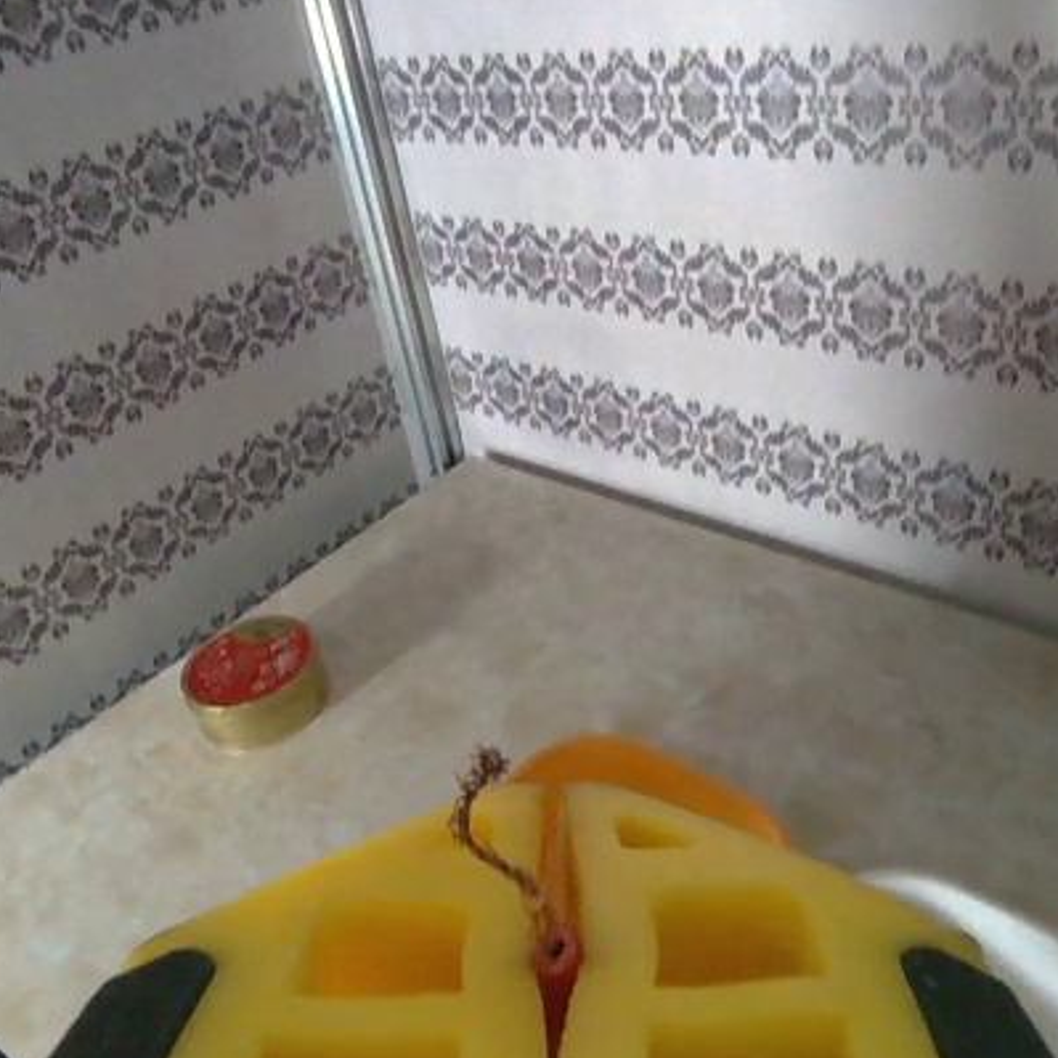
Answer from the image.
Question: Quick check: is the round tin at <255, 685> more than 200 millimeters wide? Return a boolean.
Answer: False

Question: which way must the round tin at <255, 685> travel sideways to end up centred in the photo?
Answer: Right.

